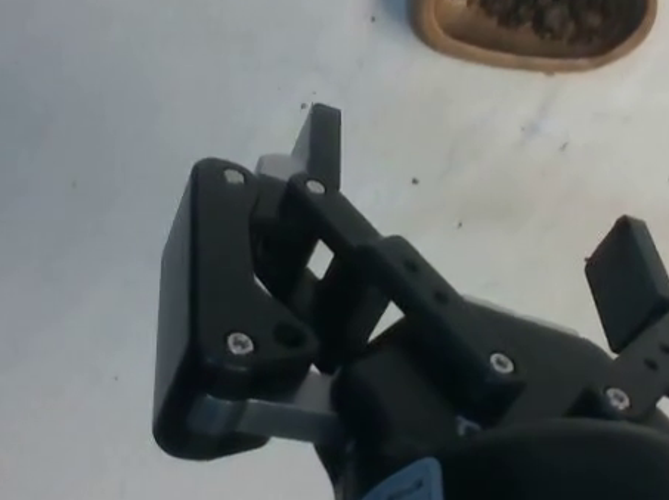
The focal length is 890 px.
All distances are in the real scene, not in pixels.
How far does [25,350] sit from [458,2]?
0.883 feet

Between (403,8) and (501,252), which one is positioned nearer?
(403,8)

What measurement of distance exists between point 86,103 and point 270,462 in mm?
241

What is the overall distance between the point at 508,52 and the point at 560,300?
0.149 metres

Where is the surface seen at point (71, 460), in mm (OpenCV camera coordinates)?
(-148, 119, 505)

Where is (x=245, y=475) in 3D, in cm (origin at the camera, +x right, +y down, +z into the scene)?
(-5.2, 13.3, 52.2)

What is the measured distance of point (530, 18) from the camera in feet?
1.164

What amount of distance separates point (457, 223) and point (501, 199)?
0.076 feet

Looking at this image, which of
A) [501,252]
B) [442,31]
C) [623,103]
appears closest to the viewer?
[442,31]

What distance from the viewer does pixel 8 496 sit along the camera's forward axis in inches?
20.51

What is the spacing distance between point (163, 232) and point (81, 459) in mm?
168

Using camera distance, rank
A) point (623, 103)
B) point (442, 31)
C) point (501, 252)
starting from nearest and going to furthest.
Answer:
1. point (442, 31)
2. point (623, 103)
3. point (501, 252)

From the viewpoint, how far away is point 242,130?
386 millimetres

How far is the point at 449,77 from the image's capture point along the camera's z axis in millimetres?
377

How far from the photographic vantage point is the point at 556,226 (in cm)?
42.6

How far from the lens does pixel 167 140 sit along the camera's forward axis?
38.7cm

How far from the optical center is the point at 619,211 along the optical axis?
0.422 metres

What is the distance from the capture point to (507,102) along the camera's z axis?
0.385 meters

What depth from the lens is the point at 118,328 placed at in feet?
1.470

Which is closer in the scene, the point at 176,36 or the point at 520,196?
the point at 176,36

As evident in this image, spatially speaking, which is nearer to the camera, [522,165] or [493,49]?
[493,49]

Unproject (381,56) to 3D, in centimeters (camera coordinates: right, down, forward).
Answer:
(1.9, -7.8, 37.0)

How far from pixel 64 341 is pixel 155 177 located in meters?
0.110
